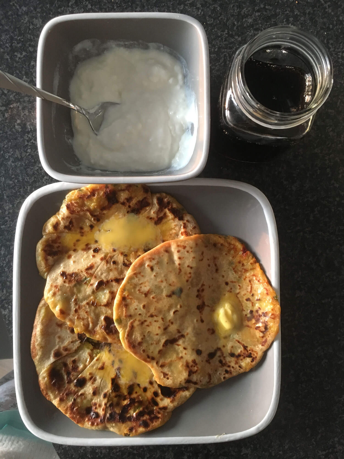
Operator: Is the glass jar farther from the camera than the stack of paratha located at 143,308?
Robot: No.
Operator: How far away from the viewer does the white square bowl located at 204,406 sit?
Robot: The z-distance from the camera to the white square bowl located at 204,406 is 46.6 cm.
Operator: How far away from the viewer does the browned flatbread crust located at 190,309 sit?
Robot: The estimated depth of the browned flatbread crust located at 190,309 from the camera is 45.1 cm.
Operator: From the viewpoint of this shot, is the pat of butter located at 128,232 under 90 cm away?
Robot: Yes.
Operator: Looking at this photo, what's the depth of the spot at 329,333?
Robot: The image puts the spot at 329,333 at a depth of 49.1 cm.
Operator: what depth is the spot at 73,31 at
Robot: The image puts the spot at 73,31 at a depth of 41.0 cm.
